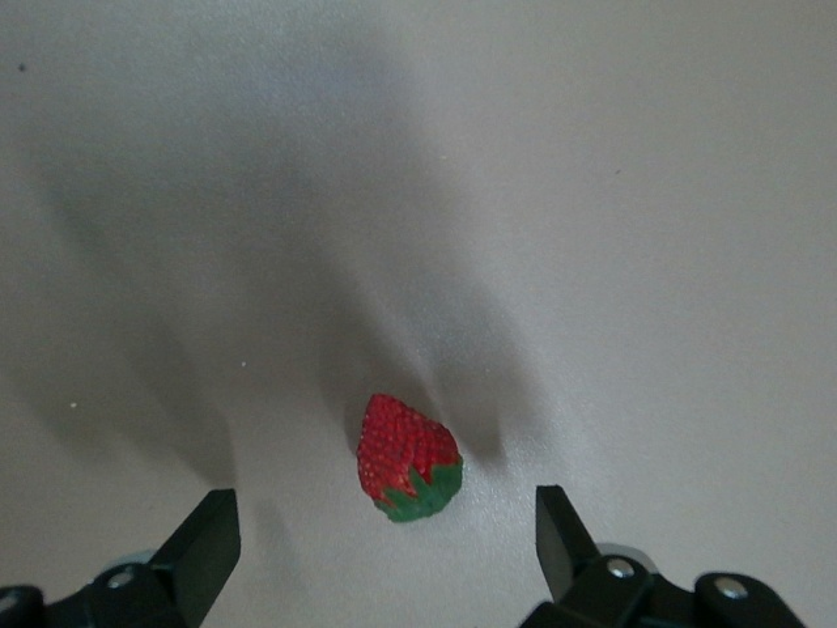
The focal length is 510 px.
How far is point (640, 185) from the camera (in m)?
0.17
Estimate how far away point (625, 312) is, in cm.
17.5
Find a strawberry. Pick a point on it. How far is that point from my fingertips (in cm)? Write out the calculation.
Where the fingertips would meet: at (388, 500), depth ≈ 16.4 cm
Strawberry: at (408, 454), depth ≈ 14.4 cm
Ahead = object depth − fingertip depth = 14.4 − 16.4 = -2.0 cm
Right of the fingertips ≈ 0.7 cm
Down from the fingertips ≈ -2.0 cm
Straight-line distance = √(ahead² + right² + down²) = √((-2.0)² + 0.7² + (-2.0)²) = 2.9 cm
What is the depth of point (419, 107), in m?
0.16
